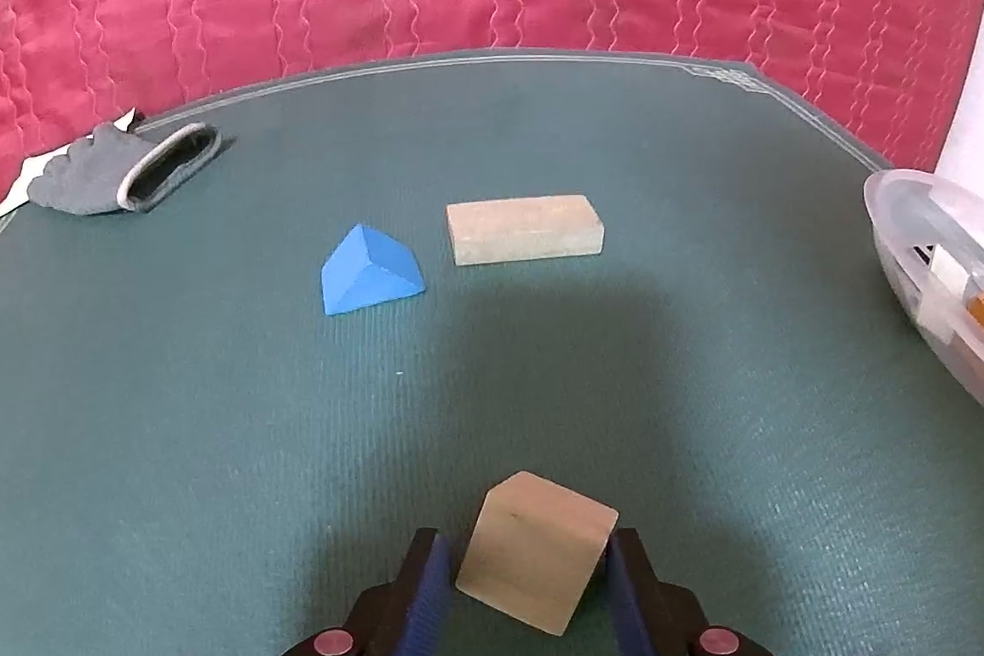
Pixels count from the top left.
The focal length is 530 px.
Which way, closer to the camera or farther from it, must the light wooden cube at pixel x=538, y=538 be carried to arrive at the white block at pixel x=492, y=231? -> Farther
Is the light wooden cube at pixel x=538, y=538 wider than 6 cm across? -> No
Direction in the image for moving the light wooden cube at pixel x=538, y=538 to the white block at pixel x=492, y=231? Answer up or down. -> Up
